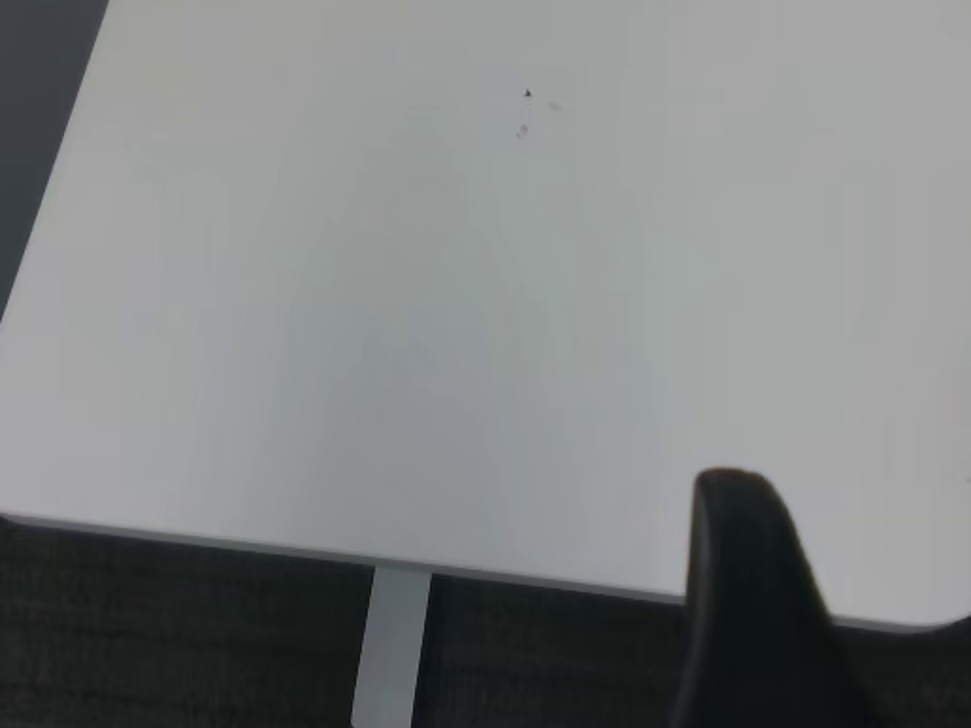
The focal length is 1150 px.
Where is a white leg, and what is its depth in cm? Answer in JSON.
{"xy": [391, 653], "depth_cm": 111.6}
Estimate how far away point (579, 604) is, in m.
1.15
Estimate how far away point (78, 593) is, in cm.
117.7
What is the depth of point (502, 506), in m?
0.48
